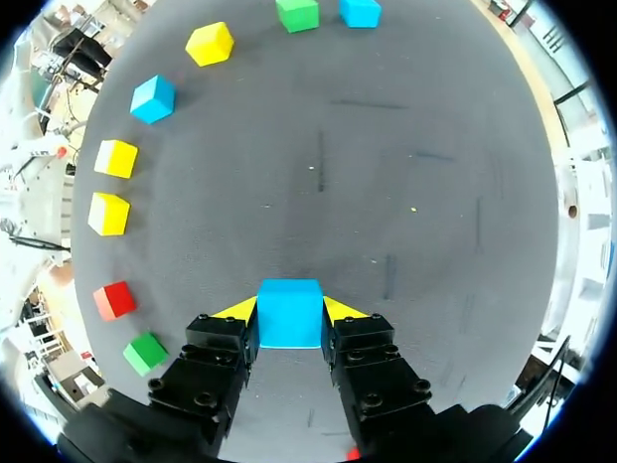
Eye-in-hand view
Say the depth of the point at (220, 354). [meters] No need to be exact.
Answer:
About 0.06 meters.
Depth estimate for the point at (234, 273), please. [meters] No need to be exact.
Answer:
Roughly 0.13 meters from the viewpoint.
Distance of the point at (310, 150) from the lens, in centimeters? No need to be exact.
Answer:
13 centimeters or so.
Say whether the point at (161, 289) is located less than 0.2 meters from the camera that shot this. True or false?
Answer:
True
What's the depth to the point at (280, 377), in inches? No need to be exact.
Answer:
5 inches from the camera.
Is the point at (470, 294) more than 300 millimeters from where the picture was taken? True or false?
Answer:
False
